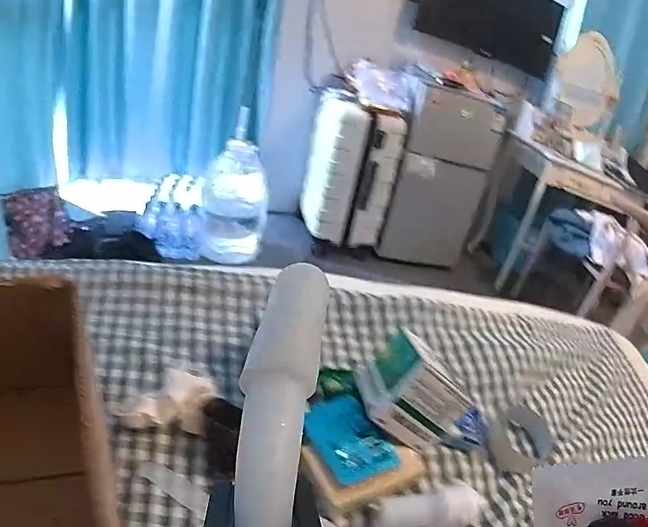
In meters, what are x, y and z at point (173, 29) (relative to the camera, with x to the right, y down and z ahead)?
(-0.592, -1.051, 1.808)

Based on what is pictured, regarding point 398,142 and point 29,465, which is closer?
point 29,465

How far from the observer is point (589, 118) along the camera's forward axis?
2.103 m

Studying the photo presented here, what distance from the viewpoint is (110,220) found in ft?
5.655

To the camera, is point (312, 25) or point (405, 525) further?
point (312, 25)

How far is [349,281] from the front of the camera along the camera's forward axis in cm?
68.5

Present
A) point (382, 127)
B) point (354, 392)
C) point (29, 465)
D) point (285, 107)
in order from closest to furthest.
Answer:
point (29, 465) < point (354, 392) < point (382, 127) < point (285, 107)

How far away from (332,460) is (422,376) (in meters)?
0.112

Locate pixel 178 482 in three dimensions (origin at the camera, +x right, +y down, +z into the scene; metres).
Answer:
(-0.128, 0.192, 0.371)

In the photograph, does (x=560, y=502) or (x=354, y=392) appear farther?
(x=354, y=392)

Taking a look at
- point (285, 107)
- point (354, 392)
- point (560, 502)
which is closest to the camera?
point (560, 502)

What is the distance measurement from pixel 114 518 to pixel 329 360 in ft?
1.110

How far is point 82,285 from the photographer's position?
1.716 ft

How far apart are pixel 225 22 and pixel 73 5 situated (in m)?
0.654

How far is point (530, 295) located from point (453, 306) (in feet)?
5.307

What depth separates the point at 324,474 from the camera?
388 millimetres

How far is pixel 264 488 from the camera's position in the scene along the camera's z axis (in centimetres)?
9.4

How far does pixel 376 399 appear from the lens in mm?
434

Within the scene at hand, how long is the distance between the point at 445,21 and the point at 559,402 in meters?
1.790

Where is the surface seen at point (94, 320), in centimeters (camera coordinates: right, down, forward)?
(-26.3, 5.8, 49.6)

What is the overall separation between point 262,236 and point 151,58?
3.145 ft

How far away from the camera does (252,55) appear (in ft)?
6.303

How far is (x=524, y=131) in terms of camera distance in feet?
6.599
